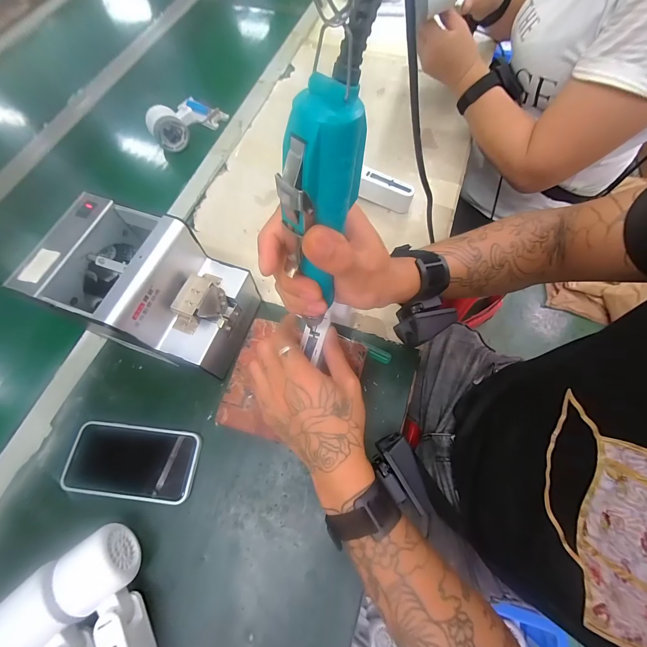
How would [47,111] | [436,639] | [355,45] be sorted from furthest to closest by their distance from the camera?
[47,111], [436,639], [355,45]

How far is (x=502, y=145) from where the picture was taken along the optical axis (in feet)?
1.53

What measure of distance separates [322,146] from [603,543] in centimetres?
31.4

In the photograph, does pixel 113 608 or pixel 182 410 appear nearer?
pixel 113 608

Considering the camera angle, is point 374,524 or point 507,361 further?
point 507,361

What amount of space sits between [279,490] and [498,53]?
38.98 inches

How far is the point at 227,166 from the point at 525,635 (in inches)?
40.21

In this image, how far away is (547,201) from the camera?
56.4 centimetres

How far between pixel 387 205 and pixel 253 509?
0.45 metres

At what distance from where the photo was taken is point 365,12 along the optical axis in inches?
4.63

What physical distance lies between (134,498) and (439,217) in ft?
1.80

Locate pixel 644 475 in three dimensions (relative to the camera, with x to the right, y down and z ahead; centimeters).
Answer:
(21.3, 10.1, 19.6)

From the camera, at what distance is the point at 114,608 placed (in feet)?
0.87

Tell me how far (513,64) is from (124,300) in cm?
65.5

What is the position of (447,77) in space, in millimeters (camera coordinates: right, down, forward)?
(202, -401, 482)

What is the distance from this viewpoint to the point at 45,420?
1.174ft

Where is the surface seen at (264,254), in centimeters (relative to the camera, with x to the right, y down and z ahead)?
(-4.0, -4.7, 20.1)

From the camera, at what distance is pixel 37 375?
3.932 ft

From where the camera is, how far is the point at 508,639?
0.23 metres

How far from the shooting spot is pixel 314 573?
11.87 inches

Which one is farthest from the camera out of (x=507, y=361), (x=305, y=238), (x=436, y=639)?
(x=507, y=361)

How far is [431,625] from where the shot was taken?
0.22 metres
